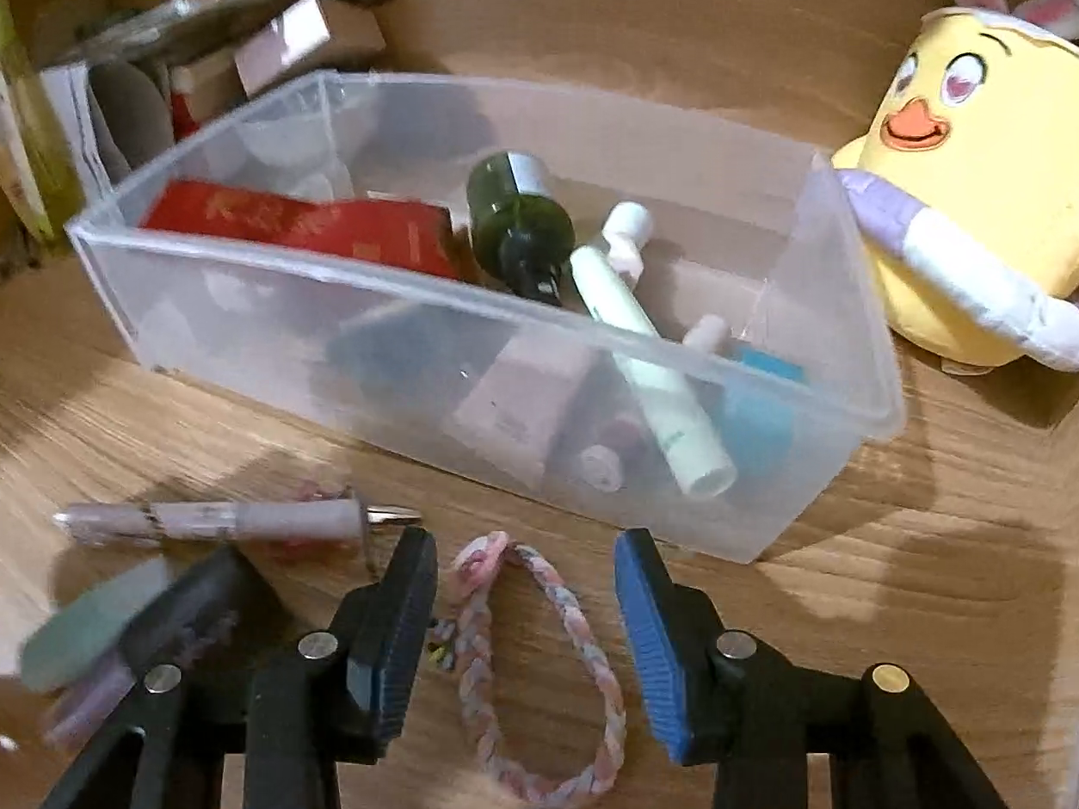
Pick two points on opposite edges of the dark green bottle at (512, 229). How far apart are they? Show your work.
Actual size ≈ 4.0 cm
Edges: (470, 233), (571, 224)
Apparent size = √((571 - 470)² + (233 - 224)²) = 101 px
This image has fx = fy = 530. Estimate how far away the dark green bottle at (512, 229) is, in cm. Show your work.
Depth = focal length × actual size / apparent size = 530 × 4.0 / 101 = 21.0 cm
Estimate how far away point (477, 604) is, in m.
0.136
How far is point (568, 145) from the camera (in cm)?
22.2
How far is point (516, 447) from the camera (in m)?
0.140
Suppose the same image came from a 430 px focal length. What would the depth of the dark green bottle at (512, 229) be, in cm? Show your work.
Depth = focal length × actual size / apparent size = 430 × 4.0 / 101 = 17.0 cm
